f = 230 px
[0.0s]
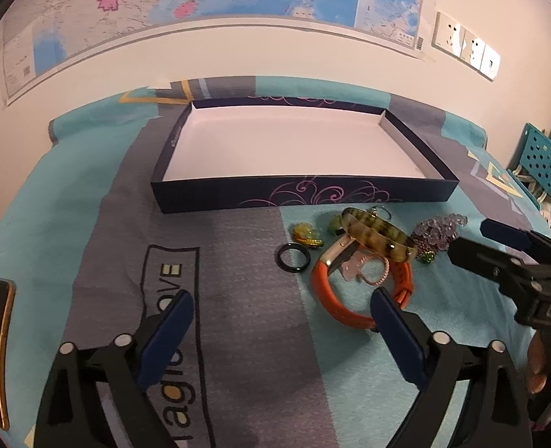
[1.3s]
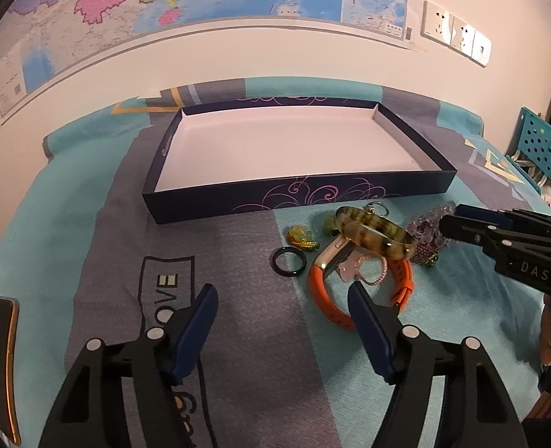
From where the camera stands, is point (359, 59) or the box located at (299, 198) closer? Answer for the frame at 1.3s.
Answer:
box located at (299, 198)
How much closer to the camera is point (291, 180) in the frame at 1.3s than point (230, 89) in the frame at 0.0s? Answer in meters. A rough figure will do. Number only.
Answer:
0.16
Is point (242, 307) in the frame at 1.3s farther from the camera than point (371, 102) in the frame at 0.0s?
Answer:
no
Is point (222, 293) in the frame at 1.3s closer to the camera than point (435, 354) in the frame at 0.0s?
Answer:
no
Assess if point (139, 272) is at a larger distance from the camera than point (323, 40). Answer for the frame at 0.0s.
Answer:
no
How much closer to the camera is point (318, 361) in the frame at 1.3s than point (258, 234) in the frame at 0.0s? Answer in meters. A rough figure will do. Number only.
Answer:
0.06
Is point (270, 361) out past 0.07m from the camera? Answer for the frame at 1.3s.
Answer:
yes
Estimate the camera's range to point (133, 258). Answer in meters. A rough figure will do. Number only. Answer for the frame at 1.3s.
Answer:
0.15
